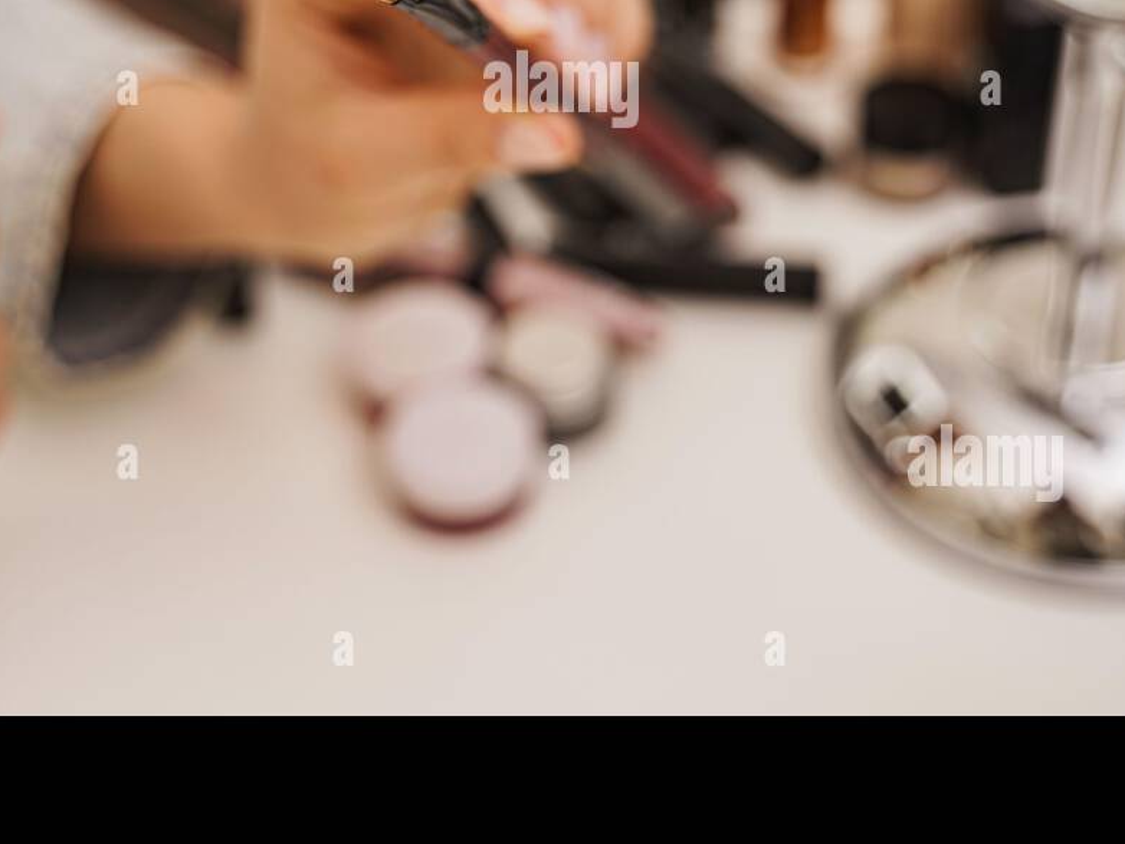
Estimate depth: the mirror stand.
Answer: 61.9 centimetres.
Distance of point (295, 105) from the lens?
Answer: 60.9 centimetres.
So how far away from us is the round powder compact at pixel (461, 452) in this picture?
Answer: 62.1 centimetres.
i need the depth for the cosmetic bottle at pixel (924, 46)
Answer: 75.0 centimetres.
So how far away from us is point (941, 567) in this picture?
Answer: 60.6 centimetres.
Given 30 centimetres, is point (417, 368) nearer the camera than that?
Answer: Nope.
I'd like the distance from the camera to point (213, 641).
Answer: 59.5 centimetres.
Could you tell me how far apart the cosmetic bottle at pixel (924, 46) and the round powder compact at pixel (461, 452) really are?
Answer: 22.7 centimetres.
